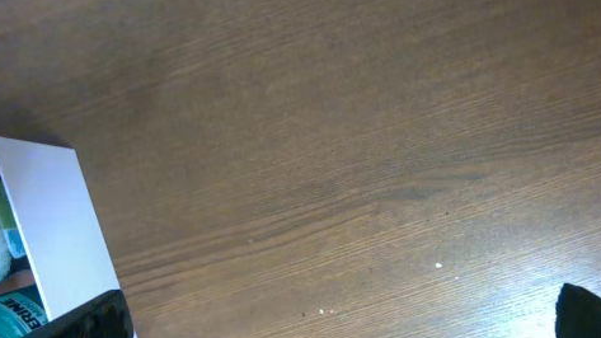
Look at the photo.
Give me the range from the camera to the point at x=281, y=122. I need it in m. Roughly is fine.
The distance from the camera to the point at x=281, y=122 is 0.37 meters.

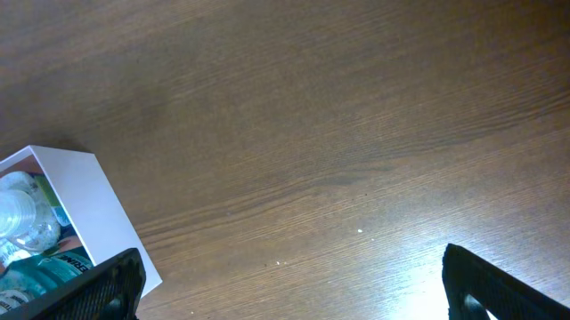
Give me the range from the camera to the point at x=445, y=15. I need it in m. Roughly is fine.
The distance from the camera to the point at x=445, y=15 is 0.37 meters.

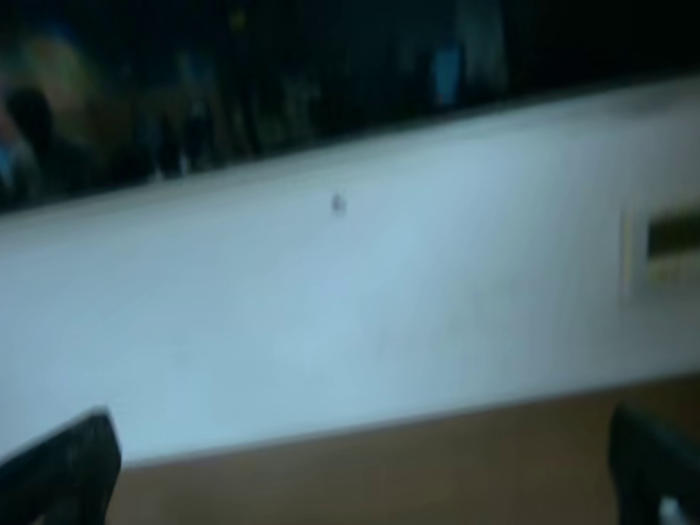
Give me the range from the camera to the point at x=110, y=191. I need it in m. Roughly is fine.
The distance from the camera to the point at x=110, y=191 is 0.56 meters.

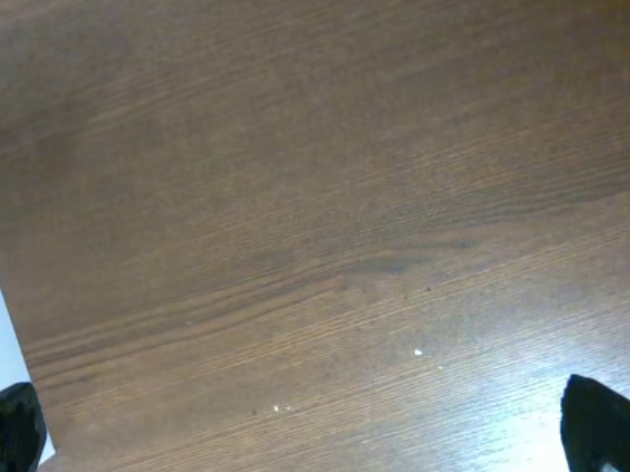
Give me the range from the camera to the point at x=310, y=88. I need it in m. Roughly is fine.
The distance from the camera to the point at x=310, y=88 is 0.37 meters.

